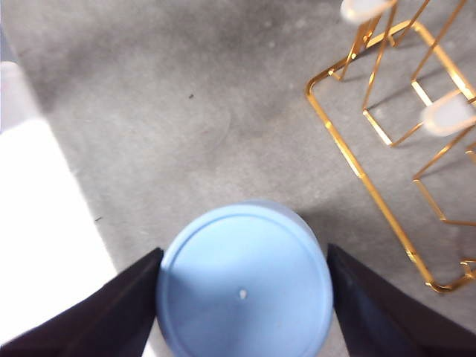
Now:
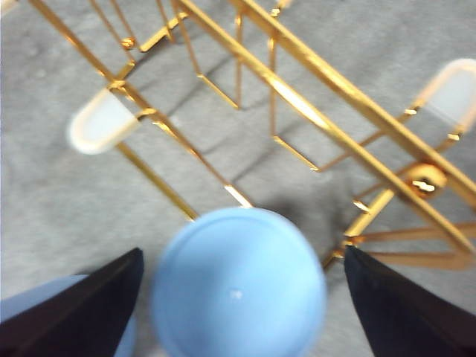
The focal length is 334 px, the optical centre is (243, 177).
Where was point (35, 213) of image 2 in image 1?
[245, 157]
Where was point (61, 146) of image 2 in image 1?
[277, 109]
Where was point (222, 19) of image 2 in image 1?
[439, 37]
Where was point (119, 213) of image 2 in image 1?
[314, 175]
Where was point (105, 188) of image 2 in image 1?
[306, 152]
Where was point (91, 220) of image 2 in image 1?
[289, 174]
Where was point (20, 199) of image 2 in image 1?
[235, 142]
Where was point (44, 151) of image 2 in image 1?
[262, 109]
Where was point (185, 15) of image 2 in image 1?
[409, 24]
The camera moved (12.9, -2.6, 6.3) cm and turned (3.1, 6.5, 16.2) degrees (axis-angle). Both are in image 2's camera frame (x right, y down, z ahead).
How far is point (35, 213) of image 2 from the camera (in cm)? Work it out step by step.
In image 1: (245, 157)
Lens distortion: small
With the camera's turn undone = (245, 157) rotated by (-3.1, -6.5, -16.2) degrees = (204, 180)
Disparity in x = 204 - 35 = 169 px
Pixels from centre = 204 - 243 = -39 px
Depth = (focal length × move right - pixels from centre × move ahead) / disparity = (334 × 12.9 - (-39) × 6.3) / 169 = (4308.6 - (-245.7)) / 169 = 4554.3 / 169 = 26.9 cm
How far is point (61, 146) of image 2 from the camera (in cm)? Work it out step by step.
In image 1: (277, 109)
Lens distortion: small
With the camera's turn undone = (277, 109) rotated by (-3.1, -6.5, -16.2) degrees = (222, 126)
Disparity in x = 222 - 61 = 161 px
Pixels from centre = 222 - 243 = -21 px
Depth = (focal length × move right - pixels from centre × move ahead) / disparity = (334 × 12.9 - (-21) × 6.3) / 161 = (4308.6 - (-132.3)) / 161 = 4440.9 / 161 = 27.6 cm
